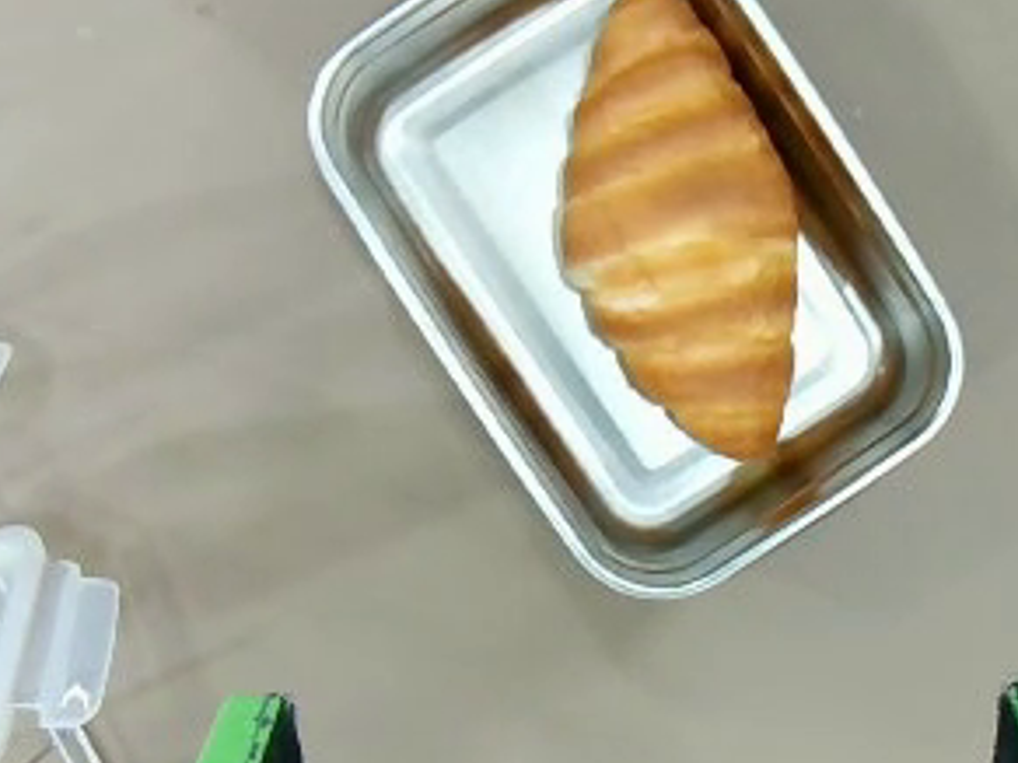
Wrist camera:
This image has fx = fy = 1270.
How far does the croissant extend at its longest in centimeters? around 11.9 centimetres
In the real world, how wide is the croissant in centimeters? around 7.0 centimetres
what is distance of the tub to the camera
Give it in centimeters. around 36.5 centimetres
